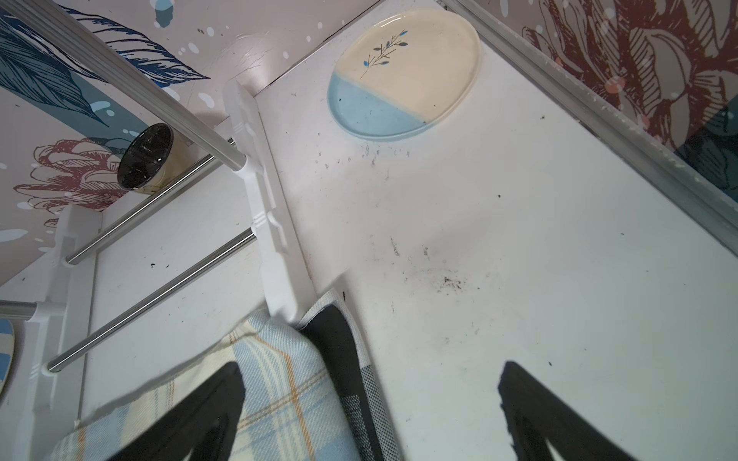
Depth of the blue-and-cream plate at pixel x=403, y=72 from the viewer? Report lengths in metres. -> About 0.350 m
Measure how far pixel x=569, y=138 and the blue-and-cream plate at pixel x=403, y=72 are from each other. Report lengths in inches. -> About 8.4 in
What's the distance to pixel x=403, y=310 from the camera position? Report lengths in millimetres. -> About 255 mm
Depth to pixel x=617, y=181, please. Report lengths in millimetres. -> About 231 mm
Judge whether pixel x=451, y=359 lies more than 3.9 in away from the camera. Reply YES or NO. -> YES
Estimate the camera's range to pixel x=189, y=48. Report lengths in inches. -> About 16.8 in
